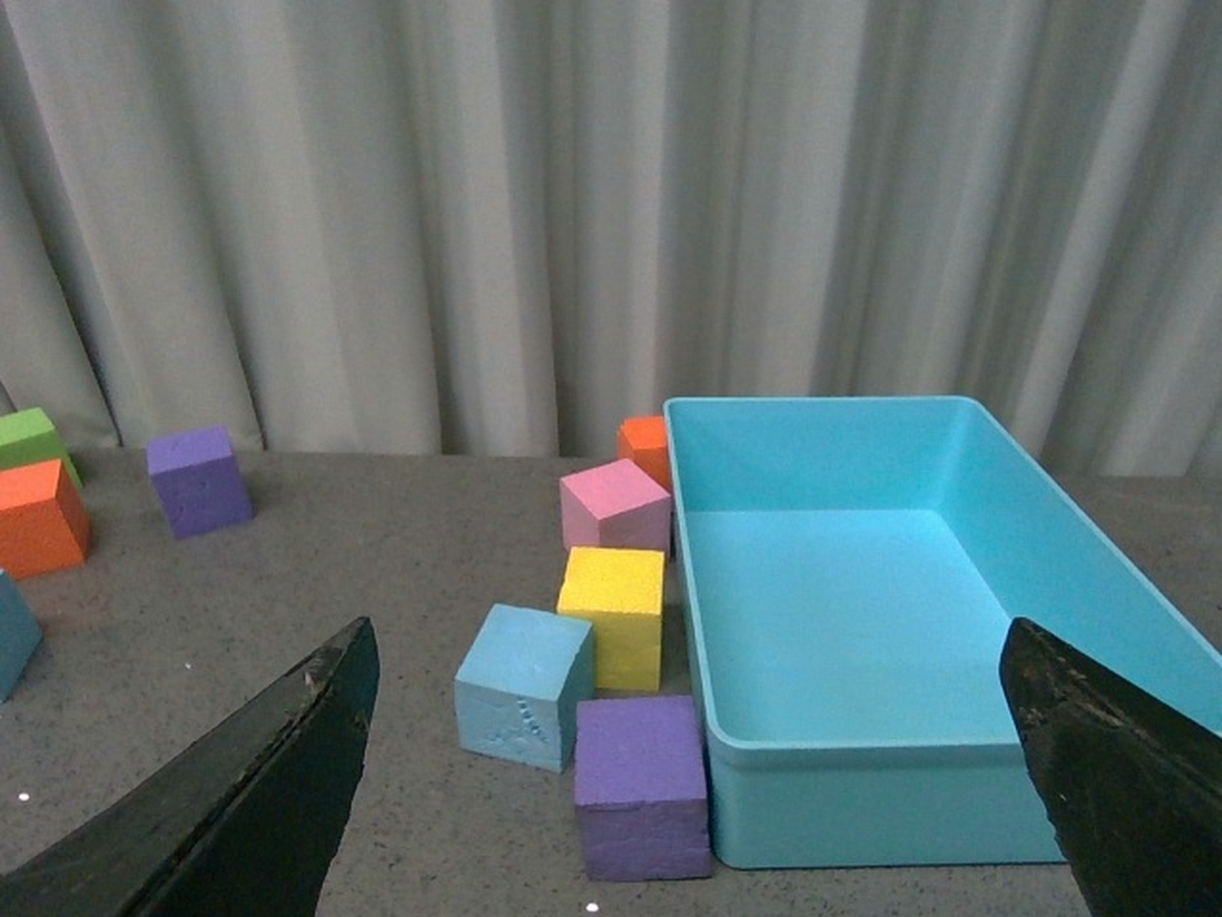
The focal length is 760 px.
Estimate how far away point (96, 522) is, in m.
0.627
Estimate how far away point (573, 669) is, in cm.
40.9
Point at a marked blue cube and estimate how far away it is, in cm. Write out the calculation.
Pixel: (524, 677)
Edges: (506, 759), (542, 613)
Apparent span = √((542 − 506)² + (759 − 613)²) = 150 px
Real span ≈ 8.1 cm
Depth = focal length × real span / apparent span = 760 × 8.1 / 150 = 41.0 cm
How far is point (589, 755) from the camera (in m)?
0.355
